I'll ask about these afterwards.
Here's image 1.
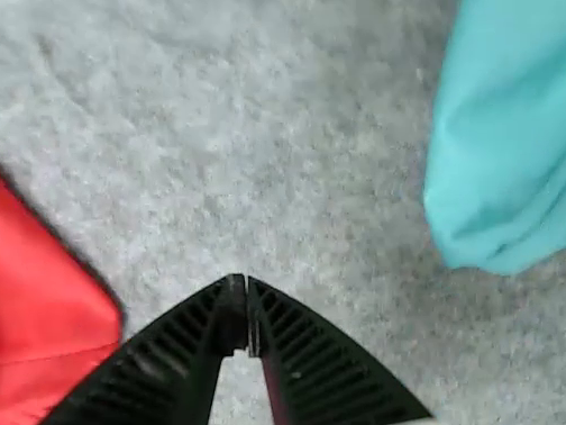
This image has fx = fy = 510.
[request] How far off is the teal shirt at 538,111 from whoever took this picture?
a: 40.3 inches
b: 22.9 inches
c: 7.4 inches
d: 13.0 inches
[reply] c
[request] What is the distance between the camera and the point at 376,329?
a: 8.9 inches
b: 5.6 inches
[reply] a
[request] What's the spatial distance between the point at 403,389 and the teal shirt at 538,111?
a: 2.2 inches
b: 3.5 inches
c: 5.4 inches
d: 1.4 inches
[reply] c
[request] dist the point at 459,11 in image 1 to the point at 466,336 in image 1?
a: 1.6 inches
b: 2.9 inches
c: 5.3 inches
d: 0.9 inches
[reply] c
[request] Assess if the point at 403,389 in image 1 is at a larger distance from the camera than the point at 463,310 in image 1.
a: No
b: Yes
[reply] a
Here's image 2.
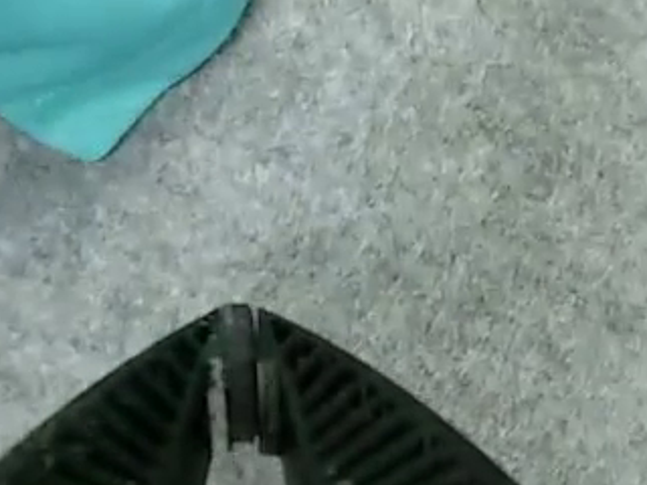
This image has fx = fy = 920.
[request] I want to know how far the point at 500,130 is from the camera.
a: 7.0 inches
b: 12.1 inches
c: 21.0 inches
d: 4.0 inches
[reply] a
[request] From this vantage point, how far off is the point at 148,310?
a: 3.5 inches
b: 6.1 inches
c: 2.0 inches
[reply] b
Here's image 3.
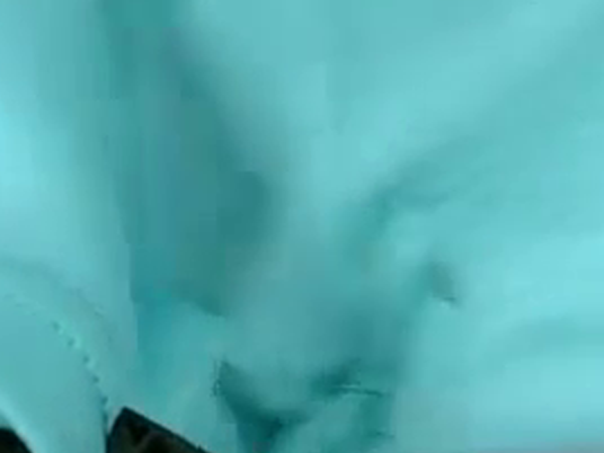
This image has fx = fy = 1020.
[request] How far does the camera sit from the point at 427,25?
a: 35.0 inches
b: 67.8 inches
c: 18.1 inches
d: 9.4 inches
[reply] d
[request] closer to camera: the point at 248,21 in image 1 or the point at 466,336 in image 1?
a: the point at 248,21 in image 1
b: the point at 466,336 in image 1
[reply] a
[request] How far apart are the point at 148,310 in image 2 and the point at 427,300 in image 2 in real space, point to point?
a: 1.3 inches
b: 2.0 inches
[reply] b
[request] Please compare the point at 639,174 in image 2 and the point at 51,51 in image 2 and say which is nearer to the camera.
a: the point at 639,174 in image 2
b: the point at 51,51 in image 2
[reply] b
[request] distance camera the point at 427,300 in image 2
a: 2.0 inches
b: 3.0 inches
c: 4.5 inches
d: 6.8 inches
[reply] d
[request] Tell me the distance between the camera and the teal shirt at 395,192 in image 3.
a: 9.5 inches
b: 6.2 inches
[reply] a
